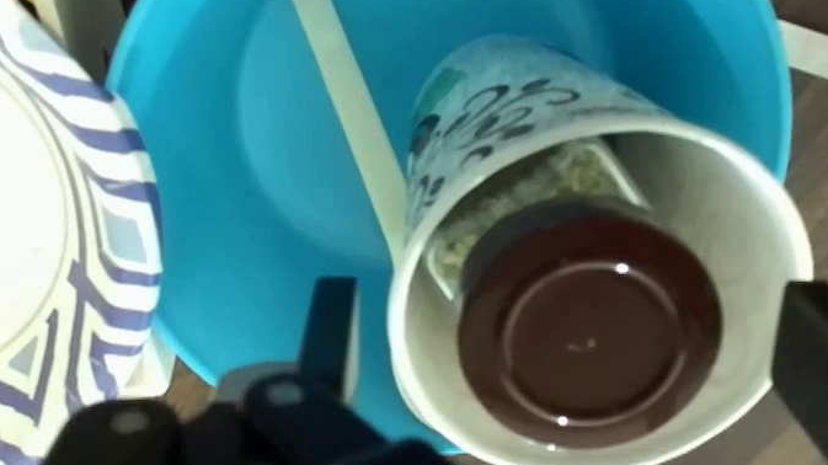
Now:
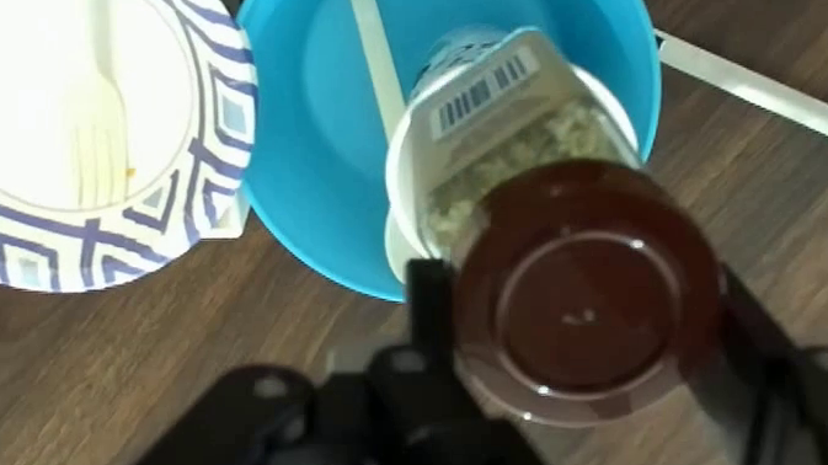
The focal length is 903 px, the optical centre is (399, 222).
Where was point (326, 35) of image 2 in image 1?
[268, 71]
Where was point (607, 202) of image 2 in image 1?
moved
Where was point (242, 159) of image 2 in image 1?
[145, 298]
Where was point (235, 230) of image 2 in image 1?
[157, 385]
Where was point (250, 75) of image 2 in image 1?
[140, 170]
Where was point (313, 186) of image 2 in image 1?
[271, 295]
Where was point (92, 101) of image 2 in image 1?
out of view
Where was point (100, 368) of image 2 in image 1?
out of view
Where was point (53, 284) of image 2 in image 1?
out of view
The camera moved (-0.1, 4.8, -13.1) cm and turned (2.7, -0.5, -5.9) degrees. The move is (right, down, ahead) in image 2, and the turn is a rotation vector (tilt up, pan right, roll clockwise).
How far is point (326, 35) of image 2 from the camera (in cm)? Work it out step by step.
Same point in image 1: (268, 71)
Lens distortion: small
Corrected for the turn = (268, 71) rotated by (-2.7, 0.5, 5.9) degrees = (291, 102)
Shift in y = 102 - 35 = 67 px
Pixels from centre = 102 - 222 = -120 px
Depth = (focal length · move down - pixels from centre · move ahead) / shift = (903 · 4.8 - (-120) · (-13.1)) / 67 = (4334.4 - 1572) / 67 = 2762.4 / 67 = 41.2 cm
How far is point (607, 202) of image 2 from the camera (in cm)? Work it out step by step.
Same point in image 1: it moved, so can't triangulate
Depth ≈ 14.0 cm
